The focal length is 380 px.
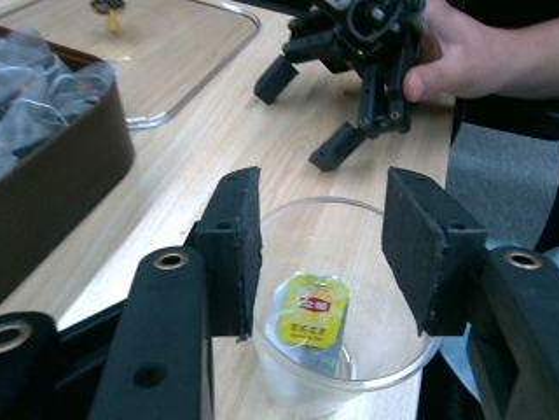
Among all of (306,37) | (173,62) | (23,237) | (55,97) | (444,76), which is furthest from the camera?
(173,62)

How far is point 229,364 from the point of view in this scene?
196 mm

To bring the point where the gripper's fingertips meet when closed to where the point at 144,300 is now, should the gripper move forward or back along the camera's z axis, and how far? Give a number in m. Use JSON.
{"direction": "back", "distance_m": 0.045}

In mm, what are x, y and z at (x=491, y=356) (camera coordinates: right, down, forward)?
(41, 28, 70)

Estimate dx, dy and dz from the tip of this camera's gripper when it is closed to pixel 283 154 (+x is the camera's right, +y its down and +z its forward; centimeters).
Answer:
(-1.1, -4.6, 19.2)

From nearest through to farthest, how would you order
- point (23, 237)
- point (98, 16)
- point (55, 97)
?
1. point (23, 237)
2. point (55, 97)
3. point (98, 16)

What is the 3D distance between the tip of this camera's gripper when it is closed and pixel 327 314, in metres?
0.08

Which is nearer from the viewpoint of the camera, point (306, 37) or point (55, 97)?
point (55, 97)

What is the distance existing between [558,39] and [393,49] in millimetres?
146

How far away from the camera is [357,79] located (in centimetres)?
38.4

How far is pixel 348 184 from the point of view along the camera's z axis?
28.7cm

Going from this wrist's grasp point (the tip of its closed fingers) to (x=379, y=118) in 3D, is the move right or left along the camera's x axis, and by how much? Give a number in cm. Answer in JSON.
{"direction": "right", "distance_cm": 5.6}

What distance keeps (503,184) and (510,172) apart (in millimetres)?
78

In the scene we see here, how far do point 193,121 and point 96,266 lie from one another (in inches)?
5.76

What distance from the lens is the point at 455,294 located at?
0.08m

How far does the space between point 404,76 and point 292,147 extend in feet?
0.33

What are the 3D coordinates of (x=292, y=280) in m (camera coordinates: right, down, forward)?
(0.006, 0.031, 0.169)

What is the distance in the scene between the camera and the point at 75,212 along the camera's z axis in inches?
9.42

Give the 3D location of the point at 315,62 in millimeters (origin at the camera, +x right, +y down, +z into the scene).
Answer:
(38, -156, 400)

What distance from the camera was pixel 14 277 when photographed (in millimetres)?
212

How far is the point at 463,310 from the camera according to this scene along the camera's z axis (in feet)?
0.27

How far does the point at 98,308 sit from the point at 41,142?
94 mm

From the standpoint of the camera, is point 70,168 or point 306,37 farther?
point 306,37

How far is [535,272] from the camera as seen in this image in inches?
2.71

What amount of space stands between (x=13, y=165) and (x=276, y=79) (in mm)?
211

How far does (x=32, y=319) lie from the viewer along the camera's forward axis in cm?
6.4
